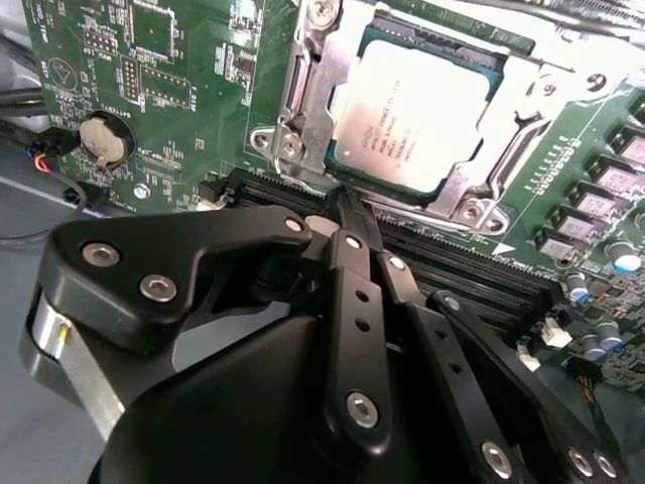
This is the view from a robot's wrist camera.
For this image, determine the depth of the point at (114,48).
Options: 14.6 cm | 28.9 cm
14.6 cm
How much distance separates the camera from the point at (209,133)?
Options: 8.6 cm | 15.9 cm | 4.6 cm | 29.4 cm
15.9 cm
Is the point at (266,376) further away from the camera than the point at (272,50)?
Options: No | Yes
No
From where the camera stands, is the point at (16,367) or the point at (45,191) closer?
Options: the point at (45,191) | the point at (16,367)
the point at (16,367)
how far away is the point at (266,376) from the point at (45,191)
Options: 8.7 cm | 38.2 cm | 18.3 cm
18.3 cm
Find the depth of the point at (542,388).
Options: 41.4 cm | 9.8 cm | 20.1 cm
9.8 cm
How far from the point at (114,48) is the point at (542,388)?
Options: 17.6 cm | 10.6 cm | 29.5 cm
17.6 cm
